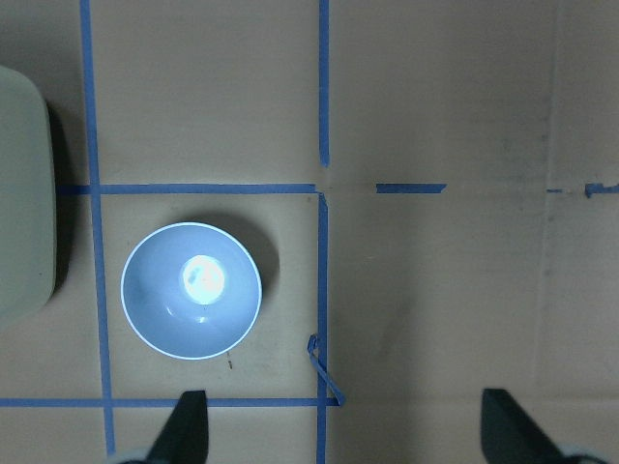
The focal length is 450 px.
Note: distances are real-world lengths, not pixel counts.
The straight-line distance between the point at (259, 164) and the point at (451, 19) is 24 cm.
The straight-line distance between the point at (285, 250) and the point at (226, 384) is 17 cm.
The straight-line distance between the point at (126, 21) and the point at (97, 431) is 45 cm.
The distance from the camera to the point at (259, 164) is 47 cm.
